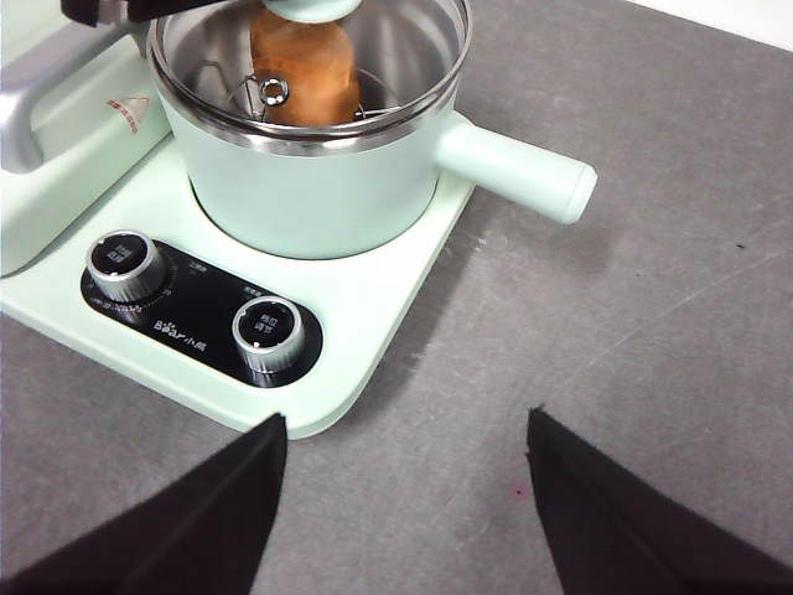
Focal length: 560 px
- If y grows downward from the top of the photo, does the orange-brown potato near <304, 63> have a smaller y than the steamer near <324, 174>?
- Yes
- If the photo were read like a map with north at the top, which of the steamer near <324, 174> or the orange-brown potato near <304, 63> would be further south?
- The steamer
